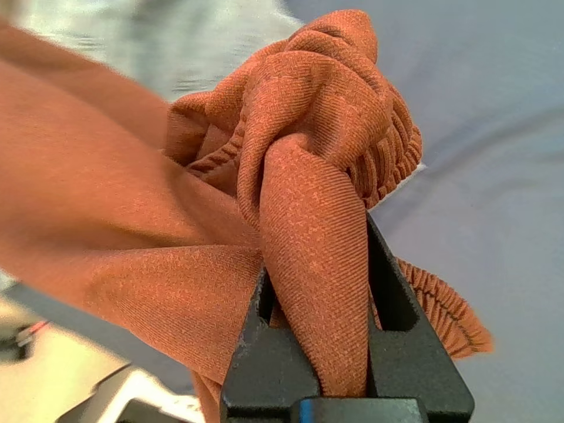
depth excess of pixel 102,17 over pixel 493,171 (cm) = 10.4
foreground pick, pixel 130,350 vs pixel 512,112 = pixel 512,112
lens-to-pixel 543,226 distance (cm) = 36.1
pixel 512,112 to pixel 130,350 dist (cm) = 49.7
